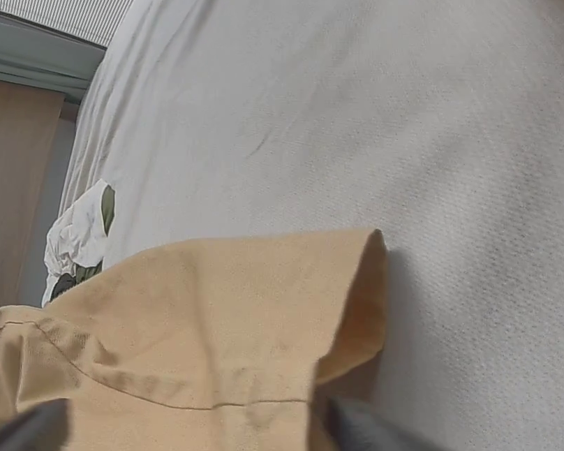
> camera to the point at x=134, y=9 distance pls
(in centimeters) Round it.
91 cm.
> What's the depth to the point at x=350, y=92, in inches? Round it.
8 in.
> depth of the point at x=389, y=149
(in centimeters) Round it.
17 cm.
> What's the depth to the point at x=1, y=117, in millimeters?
1075 mm.
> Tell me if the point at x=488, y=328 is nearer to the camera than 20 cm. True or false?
True.
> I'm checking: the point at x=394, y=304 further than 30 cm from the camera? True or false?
False.
